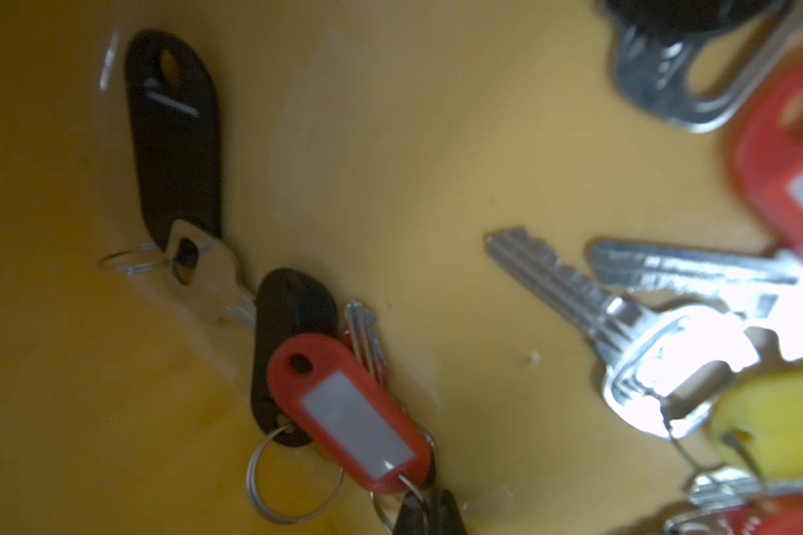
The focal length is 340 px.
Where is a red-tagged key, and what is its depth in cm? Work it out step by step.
Position in the image: (329, 396)
Opposite edges: (283, 342), (399, 476)
Size in pixels = √((399 - 283)² + (476 - 342)²) = 177 px
True size ≈ 4.3 cm
Depth = focal length · true size / size in pixels = 340 · 4.3 / 177 = 8.3 cm
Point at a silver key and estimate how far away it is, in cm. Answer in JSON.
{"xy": [653, 349], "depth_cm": 6.7}
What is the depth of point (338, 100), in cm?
6.8
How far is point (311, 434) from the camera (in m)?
0.089
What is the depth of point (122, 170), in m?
0.087
